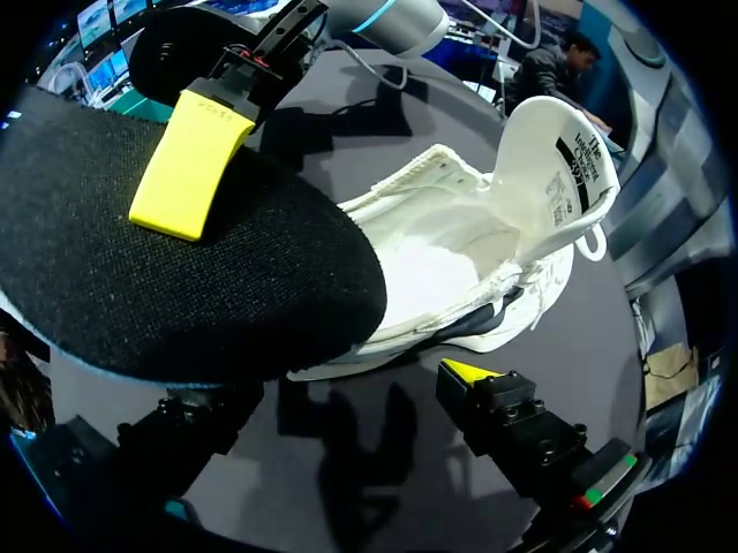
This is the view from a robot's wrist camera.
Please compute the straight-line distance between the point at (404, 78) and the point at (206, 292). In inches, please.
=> Close to 23.1 inches.
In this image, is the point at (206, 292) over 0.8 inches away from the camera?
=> yes
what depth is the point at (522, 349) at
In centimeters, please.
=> It's about 18.1 centimeters away.
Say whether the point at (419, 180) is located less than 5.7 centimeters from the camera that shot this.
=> no
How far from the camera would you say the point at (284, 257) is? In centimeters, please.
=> It's roughly 6.9 centimeters from the lens.
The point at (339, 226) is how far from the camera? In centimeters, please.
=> 9.4 centimeters or so.
